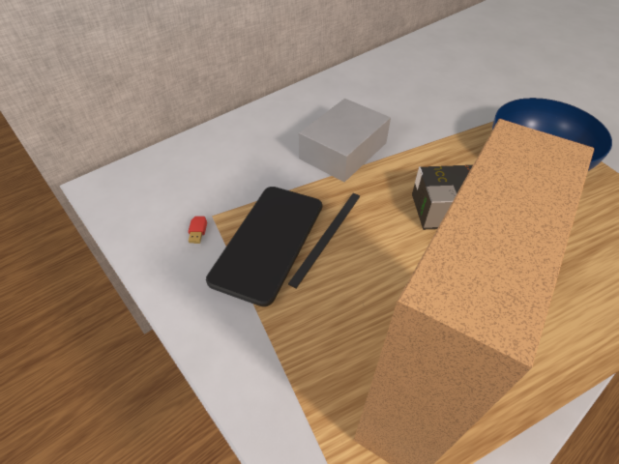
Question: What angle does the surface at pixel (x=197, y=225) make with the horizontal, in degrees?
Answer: approx. 2°

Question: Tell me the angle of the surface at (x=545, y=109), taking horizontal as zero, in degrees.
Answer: approx. 77°

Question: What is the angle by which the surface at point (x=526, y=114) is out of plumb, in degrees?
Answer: approx. 24°

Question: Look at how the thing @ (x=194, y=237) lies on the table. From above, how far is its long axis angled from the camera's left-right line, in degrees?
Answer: approx. 90°

